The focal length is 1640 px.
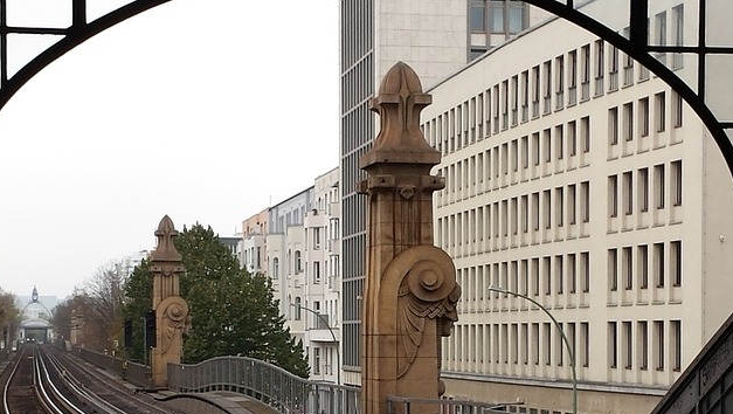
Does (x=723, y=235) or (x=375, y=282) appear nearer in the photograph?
(x=375, y=282)

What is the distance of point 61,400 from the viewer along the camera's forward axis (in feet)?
211

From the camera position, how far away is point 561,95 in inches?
2890

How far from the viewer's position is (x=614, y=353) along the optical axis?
6844 centimetres

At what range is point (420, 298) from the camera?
90.8ft

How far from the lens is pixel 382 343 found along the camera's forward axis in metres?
27.6

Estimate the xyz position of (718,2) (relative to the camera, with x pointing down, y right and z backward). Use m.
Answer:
(-2.10, 3.61, -16.65)

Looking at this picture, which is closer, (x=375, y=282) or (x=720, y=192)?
(x=375, y=282)

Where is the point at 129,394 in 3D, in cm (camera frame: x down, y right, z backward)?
(779, -982, -6872)

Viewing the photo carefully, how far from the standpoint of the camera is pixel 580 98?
7102 cm

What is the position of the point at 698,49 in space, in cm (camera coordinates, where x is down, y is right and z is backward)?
(-160, 336, -1646)

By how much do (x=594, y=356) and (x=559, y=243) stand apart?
7.03 meters

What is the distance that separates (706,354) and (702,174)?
142 feet

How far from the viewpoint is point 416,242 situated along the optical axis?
90.8 feet

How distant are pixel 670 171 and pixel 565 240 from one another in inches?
511

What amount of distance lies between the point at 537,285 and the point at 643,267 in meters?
13.7

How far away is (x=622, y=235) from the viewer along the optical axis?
67.2 meters

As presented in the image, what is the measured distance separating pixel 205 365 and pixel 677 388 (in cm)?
4147

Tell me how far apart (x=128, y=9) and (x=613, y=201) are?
53985 millimetres

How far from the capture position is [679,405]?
17.7 metres
